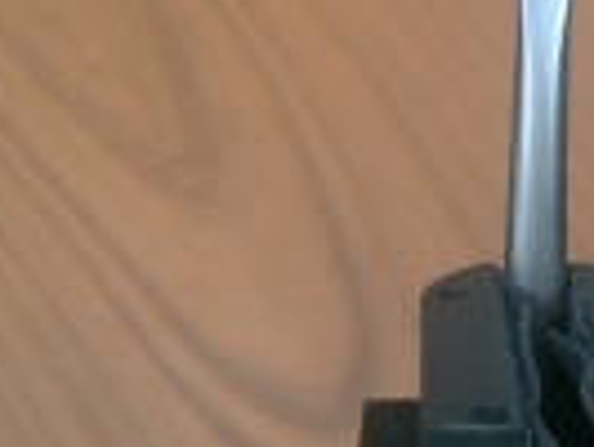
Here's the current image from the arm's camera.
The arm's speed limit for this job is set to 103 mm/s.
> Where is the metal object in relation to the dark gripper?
The metal object is held between the jaws of the dark gripper.
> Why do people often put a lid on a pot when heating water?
A lid keeps the heat in, so the water boils sooner.
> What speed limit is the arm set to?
103 mm/s
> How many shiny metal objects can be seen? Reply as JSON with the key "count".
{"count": 1}
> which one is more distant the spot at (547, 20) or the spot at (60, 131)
spot at (60, 131)
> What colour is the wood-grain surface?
The wood-grain surface is brown.
